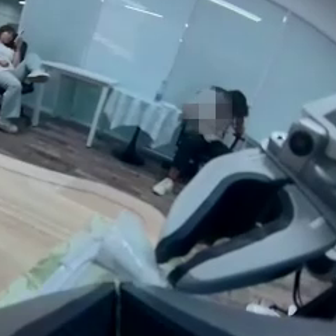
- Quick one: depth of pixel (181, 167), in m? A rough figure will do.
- 2.26 m
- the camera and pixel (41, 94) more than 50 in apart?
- yep
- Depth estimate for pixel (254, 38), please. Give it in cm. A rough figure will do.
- 247 cm
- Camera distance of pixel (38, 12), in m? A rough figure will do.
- 2.26 m
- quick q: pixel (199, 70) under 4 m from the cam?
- yep
